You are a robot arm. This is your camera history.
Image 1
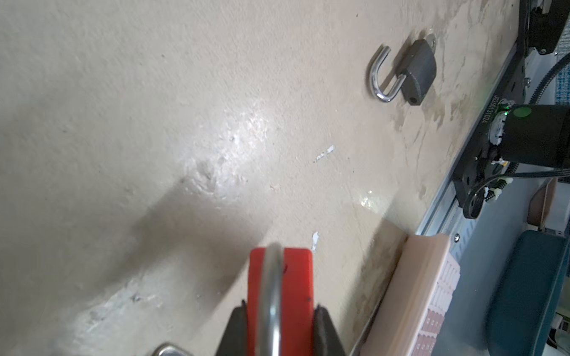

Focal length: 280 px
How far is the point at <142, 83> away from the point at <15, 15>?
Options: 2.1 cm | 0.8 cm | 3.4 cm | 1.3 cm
3.4 cm
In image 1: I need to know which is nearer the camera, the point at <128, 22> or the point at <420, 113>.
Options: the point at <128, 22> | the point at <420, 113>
the point at <128, 22>
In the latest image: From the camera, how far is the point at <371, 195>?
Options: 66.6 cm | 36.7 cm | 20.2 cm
20.2 cm
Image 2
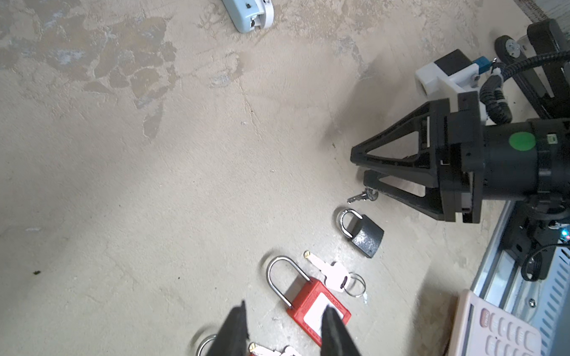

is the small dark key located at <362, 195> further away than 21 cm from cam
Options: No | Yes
Yes
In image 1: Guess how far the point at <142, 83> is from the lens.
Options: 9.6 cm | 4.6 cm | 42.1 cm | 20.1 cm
9.6 cm
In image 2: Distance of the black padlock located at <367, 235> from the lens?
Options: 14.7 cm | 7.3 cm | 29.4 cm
29.4 cm
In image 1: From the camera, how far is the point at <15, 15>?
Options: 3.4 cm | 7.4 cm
7.4 cm
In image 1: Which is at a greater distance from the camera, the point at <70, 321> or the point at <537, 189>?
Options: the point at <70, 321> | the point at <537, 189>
the point at <537, 189>
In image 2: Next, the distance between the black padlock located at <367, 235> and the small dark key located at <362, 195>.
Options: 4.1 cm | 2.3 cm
4.1 cm
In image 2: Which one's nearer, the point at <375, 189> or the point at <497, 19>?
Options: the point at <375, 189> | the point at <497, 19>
the point at <375, 189>
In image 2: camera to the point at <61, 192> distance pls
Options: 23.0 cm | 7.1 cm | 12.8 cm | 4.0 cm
23.0 cm
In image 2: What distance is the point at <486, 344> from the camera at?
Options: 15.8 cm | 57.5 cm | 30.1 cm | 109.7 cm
30.1 cm
